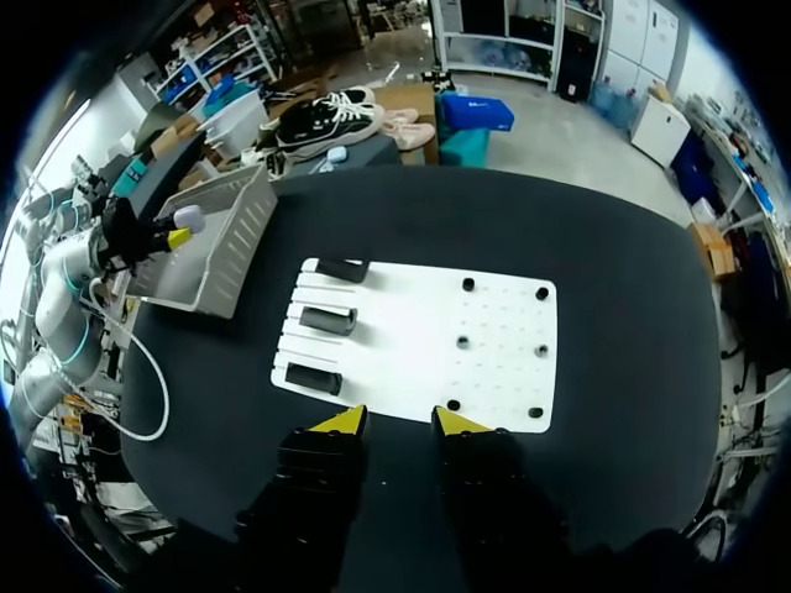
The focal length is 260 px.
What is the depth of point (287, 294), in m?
0.308
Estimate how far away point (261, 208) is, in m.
0.341
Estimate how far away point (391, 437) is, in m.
0.233
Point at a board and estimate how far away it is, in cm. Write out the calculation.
Location: (419, 341)
Edge pixels: (409, 419), (425, 265)
Size in pixels = √((425 - 409)² + (419 - 265)²) = 155 px
Actual size ≈ 16.1 cm
Depth = focal length · actual size / size in pixels = 260 · 16.1 / 155 = 27.0 cm
